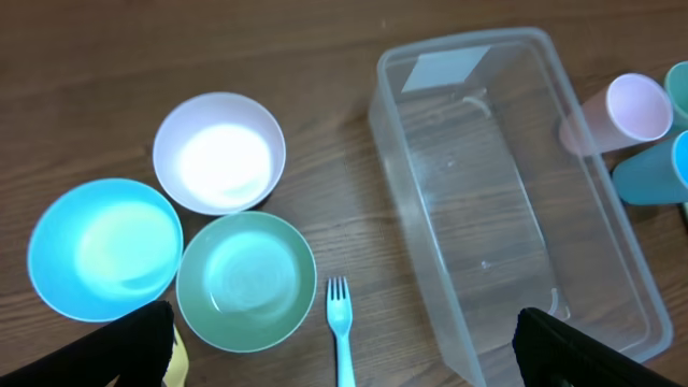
The bowl at (247,275) width, in cm? Tell me briefly. Approximately 11.9 cm.
Tell me how far into the scene the bowl at (247,275) sits, measured from the camera. In cm, please. Answer in a sentence. I'd say 34.7 cm.
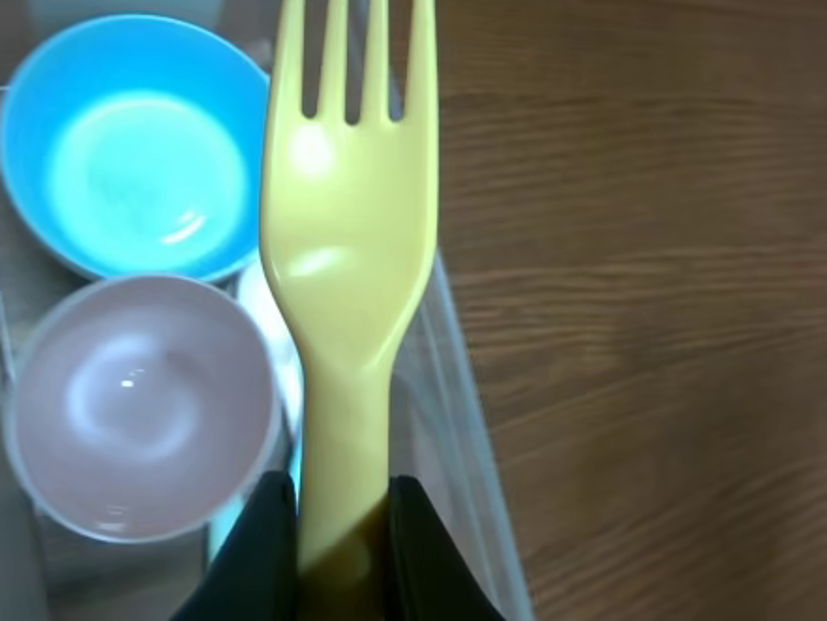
Tell me how far into the scene the fork sits, measured from the camera. In cm, please. Answer in a sentence. I'd say 9.9 cm.
